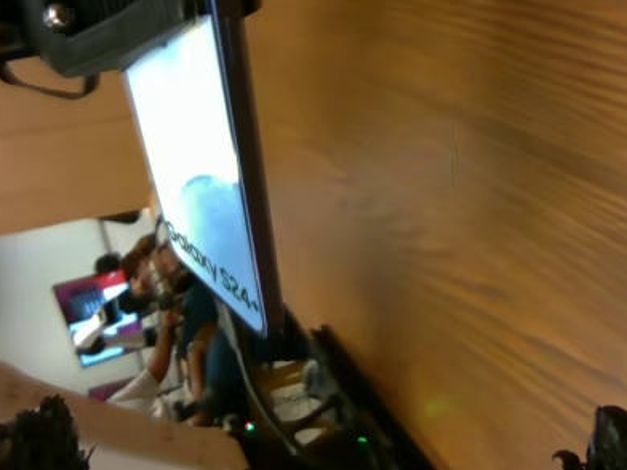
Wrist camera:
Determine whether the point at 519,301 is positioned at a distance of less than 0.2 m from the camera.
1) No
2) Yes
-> 1) No
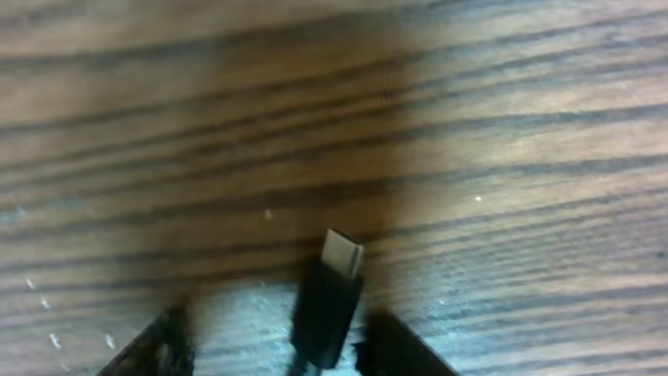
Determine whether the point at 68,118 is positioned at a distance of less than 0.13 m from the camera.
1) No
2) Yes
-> 2) Yes
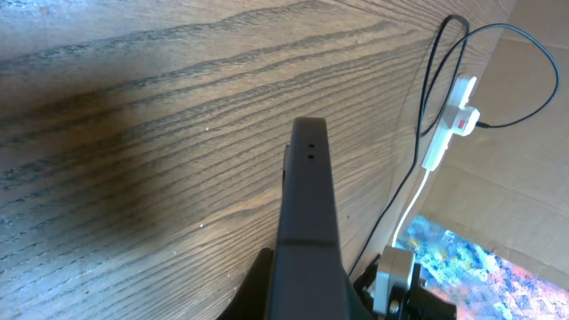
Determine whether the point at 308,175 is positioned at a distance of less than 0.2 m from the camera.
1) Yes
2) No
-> 1) Yes
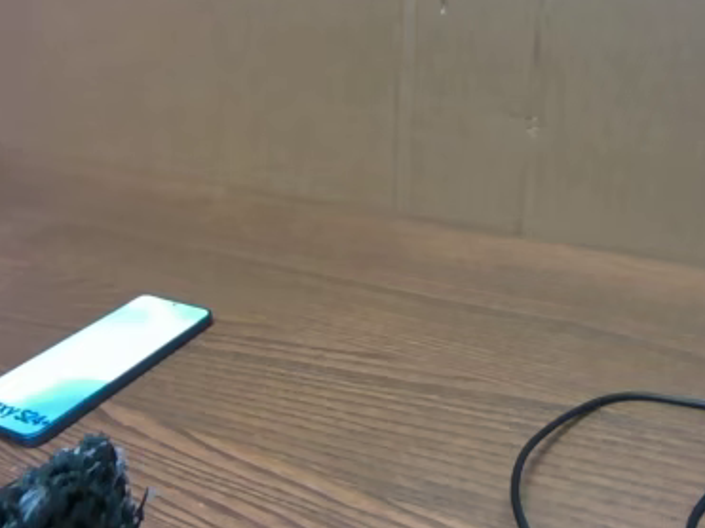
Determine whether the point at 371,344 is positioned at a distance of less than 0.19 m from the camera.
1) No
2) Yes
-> 1) No
